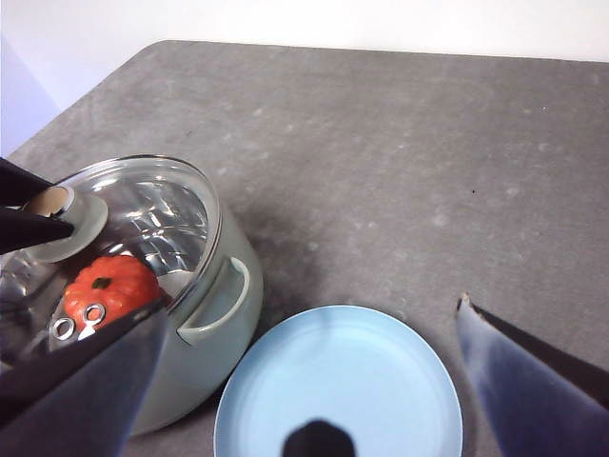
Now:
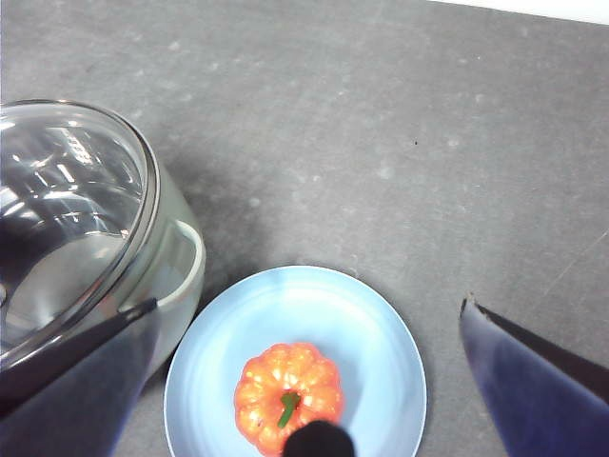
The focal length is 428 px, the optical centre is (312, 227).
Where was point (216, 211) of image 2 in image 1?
[278, 254]
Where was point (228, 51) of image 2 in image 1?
[303, 114]
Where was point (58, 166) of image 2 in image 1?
[149, 214]
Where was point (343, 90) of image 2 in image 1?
[404, 144]
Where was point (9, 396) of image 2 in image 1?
on the gripper
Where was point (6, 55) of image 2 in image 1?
[125, 125]
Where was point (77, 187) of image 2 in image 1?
[163, 231]
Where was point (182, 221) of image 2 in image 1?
[236, 257]
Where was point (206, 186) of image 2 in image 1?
[272, 231]
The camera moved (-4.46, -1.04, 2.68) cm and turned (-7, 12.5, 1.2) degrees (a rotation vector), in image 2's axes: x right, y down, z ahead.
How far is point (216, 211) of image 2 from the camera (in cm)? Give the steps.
Match in image 1: (278, 254)
Lens distortion: small
With the camera's turn undone = (278, 254) rotated by (7, -12.5, -1.2) degrees = (181, 203)
Shift in x = 181 − 216 = -35 px
Pixels from centre = 181 − 312 = -131 px
Depth = (focal length × move right − pixels from centre × move ahead) / shift = (428 × (-4.46) − (-131) × 2.68) / (-35) = (-1908.88 − (-351.08)) / (-35) = -1557.8 / (-35) = 44.5 cm
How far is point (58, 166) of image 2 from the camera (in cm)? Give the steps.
Match in image 1: (149, 214)
Lens distortion: small
With the camera's turn undone = (149, 214) rotated by (7, -12.5, -1.2) degrees = (27, 161)
Shift in x = 27 − 58 = -31 px
Pixels from centre = 27 − 312 = -285 px
Depth = (focal length × move right − pixels from centre × move ahead) / shift = (428 × (-4.46) − (-285) × 2.68) / (-31) = (-1908.88 − (-763.8)) / (-31) = -1145.08 / (-31) = 36.9 cm
